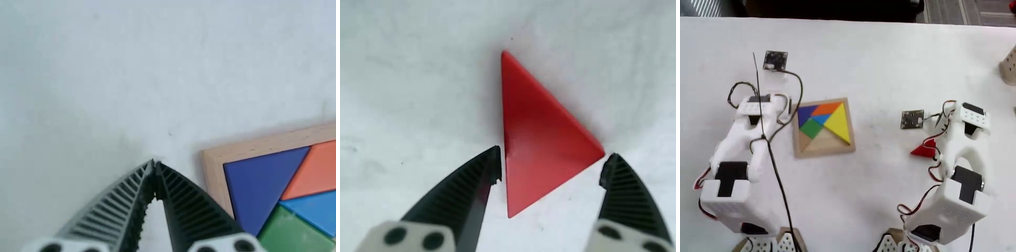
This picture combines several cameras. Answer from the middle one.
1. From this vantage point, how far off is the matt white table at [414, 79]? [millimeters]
116 millimeters
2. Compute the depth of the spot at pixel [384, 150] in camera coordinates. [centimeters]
13.5 centimeters
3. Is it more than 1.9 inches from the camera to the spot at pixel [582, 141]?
Yes
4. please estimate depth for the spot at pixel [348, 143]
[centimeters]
13.6 centimeters
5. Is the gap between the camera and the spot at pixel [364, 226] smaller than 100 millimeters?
No
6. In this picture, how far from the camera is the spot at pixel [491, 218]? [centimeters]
15.0 centimeters
